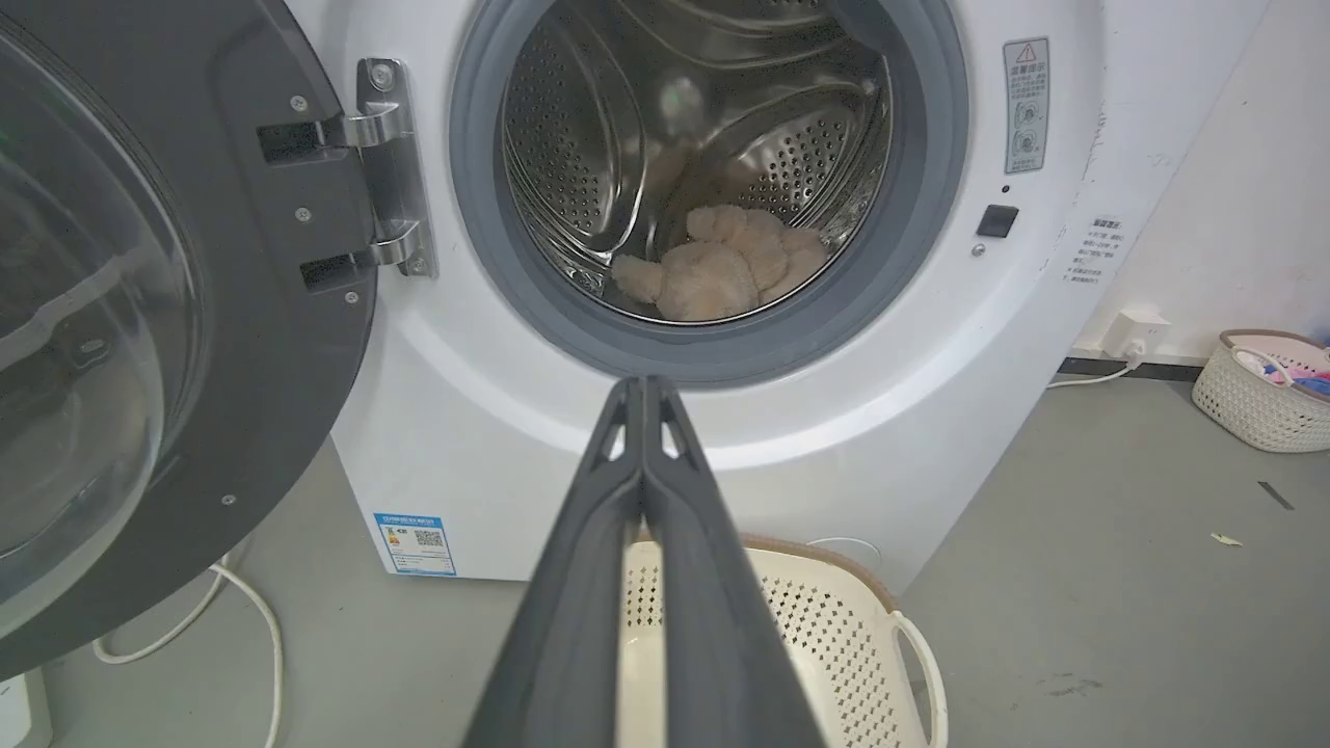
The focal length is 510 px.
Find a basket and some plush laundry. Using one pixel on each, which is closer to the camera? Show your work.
Basket: at (830, 624), depth ≈ 52.9 cm
Plush laundry: at (717, 272), depth ≈ 62.3 cm
Depths: 52.9 < 62.3
Closer to the camera: basket
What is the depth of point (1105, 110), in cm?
29.1
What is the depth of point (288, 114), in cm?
25.3
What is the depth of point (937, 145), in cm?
32.1
